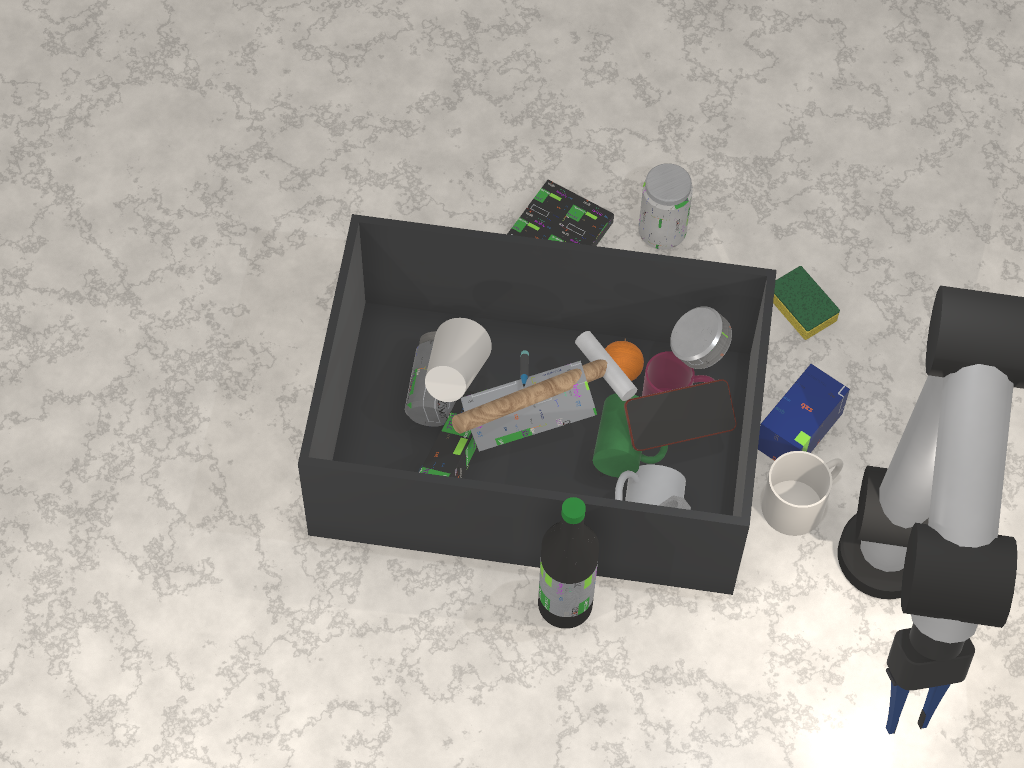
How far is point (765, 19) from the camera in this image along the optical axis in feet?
11.929

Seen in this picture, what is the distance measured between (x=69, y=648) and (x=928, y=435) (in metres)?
1.206

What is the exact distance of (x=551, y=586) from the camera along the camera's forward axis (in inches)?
118.46

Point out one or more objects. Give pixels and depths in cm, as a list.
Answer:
- mug (798, 492): 321.7 cm
- cup (456, 358): 310.6 cm

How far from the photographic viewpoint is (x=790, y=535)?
3.188 m

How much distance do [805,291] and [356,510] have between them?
76.6 centimetres

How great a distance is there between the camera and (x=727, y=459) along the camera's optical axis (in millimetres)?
3242

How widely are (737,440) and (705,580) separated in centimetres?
24.5

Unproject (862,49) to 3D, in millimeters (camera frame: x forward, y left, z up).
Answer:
(3609, -560, 535)

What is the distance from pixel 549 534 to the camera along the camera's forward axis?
295.5 centimetres

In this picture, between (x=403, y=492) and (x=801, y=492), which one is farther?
(x=801, y=492)

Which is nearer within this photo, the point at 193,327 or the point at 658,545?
the point at 658,545

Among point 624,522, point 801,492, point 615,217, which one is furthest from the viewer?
point 615,217

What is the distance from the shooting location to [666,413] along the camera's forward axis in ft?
10.270

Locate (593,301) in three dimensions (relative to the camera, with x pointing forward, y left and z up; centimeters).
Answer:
(326.5, -11.8, 11.9)

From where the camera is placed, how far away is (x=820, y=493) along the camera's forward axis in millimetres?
3202

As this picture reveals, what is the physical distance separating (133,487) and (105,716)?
34.5 centimetres

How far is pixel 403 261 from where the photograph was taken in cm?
324.5
